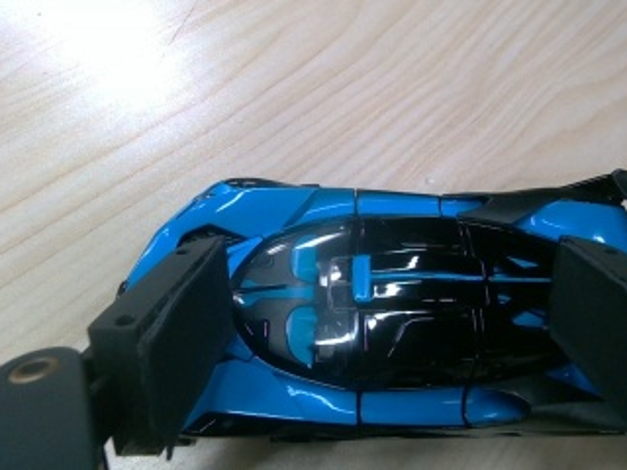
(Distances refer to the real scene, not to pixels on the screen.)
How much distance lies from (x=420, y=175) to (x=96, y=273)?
111mm

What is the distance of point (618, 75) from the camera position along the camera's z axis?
0.181 m

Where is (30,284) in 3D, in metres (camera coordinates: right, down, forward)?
(-0.083, 0.015, 0.133)

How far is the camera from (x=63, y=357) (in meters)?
0.065

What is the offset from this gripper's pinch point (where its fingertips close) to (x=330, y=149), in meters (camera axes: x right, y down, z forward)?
(-0.013, -0.039, 0.046)

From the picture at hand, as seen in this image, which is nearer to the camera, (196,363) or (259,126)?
(196,363)

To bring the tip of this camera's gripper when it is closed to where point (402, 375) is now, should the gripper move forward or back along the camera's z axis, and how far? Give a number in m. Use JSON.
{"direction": "back", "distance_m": 0.019}

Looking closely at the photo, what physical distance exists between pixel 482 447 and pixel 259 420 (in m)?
0.063

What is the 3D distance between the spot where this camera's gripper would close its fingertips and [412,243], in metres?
0.013

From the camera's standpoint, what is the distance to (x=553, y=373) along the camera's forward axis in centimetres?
8.6

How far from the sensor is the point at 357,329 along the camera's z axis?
95mm

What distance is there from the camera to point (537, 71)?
0.181m

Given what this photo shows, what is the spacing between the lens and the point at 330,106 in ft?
0.551

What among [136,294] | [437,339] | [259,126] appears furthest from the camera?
[259,126]

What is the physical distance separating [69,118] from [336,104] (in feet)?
0.324

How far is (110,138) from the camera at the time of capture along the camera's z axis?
159 mm

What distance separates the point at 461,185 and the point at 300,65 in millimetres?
84

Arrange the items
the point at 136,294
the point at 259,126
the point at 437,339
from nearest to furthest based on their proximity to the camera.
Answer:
1. the point at 136,294
2. the point at 437,339
3. the point at 259,126

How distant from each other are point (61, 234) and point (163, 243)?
5.4 cm

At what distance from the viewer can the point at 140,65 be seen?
6.95 inches

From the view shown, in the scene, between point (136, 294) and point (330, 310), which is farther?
point (330, 310)

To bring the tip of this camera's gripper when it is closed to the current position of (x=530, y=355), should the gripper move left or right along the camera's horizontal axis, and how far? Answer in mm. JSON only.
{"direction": "right", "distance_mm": 28}

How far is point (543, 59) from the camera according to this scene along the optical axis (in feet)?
0.605

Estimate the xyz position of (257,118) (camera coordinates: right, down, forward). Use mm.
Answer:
(-21, -44, 165)

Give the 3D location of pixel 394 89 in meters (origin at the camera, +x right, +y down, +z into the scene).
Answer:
(0.034, -0.060, 0.173)

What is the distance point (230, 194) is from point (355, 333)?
51 millimetres

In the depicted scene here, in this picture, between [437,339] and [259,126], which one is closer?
[437,339]
